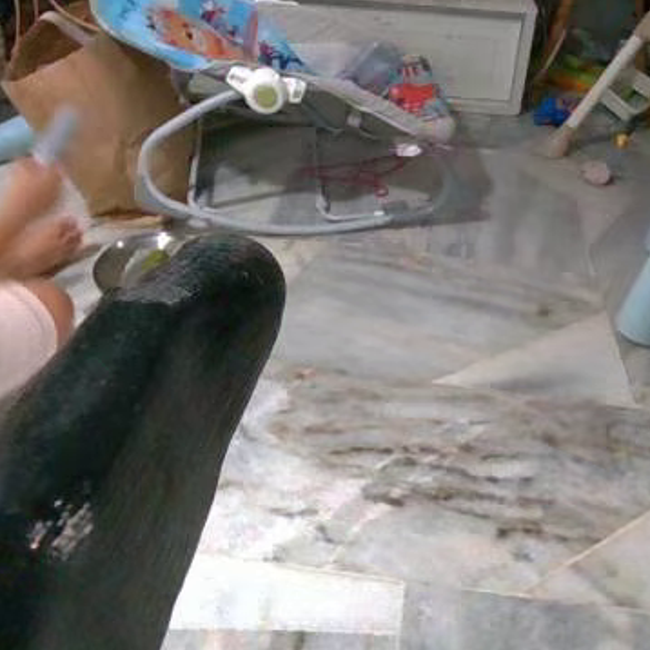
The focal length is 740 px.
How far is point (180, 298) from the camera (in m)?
0.077
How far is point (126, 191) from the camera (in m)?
1.294
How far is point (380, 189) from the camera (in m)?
1.484
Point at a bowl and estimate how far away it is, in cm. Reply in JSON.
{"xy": [131, 256], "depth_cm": 124.6}
